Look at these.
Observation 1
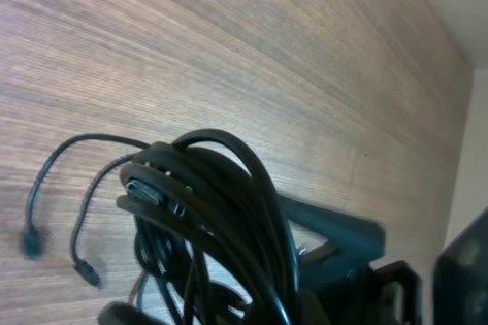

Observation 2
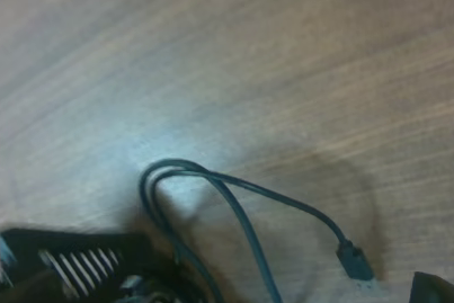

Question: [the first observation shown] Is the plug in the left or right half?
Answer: left

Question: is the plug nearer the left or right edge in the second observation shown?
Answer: right

